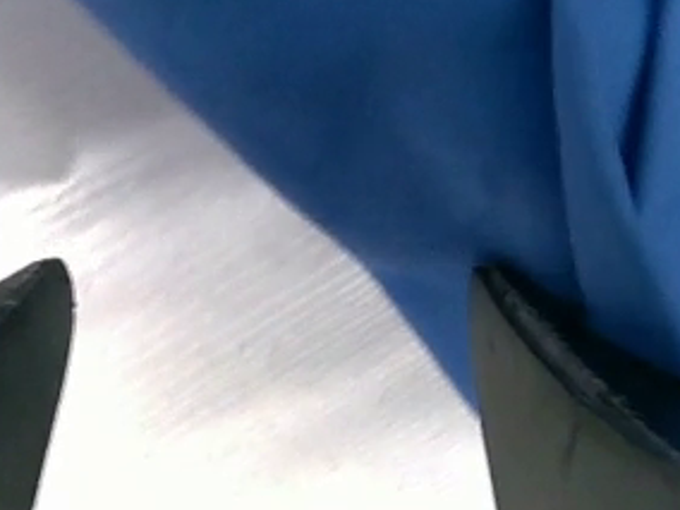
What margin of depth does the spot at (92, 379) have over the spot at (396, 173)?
Approx. 2.0 inches.
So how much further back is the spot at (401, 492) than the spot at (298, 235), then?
Approx. 1.9 inches.
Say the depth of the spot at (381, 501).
Approx. 9.3 inches.
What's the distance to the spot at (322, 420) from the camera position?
Approx. 8.5 inches.
